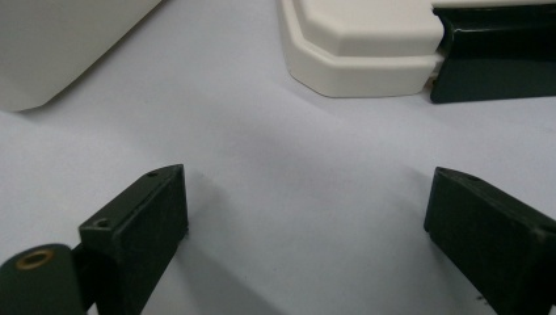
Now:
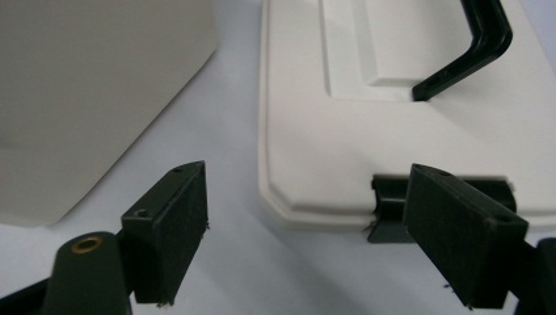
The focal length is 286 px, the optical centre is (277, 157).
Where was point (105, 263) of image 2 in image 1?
on the gripper
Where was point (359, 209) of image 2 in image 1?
[423, 39]
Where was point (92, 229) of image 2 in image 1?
[85, 117]
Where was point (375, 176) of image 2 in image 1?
[435, 5]
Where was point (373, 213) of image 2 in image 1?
[437, 51]
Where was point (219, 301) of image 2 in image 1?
[255, 179]
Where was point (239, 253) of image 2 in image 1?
[273, 127]
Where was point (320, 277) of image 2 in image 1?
[380, 144]
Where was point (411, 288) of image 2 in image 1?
[496, 146]
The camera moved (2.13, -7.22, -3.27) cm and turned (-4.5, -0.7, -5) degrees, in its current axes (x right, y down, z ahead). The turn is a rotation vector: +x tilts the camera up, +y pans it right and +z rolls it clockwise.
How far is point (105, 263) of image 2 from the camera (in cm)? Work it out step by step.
Same point in image 1: it moves with the camera, so can't triangulate
Depth: about 5.8 cm
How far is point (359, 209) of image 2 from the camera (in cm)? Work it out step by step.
Same point in image 1: (423, 39)
Lens distortion: small
With the camera's turn undone = (423, 39) rotated by (4.5, 0.7, 5) degrees = (444, 25)
Disparity in y = 25 - 209 = -184 px
Pixels from centre = 25 - 157 = -132 px
Depth = (focal length * move down - pixels from centre * move ahead) / disparity = (286 * (-7.22) - (-132) * (-3.27)) / (-184) = (-2064.92 - 431.64) / (-184) = -2496.56 / (-184) = 13.6 cm
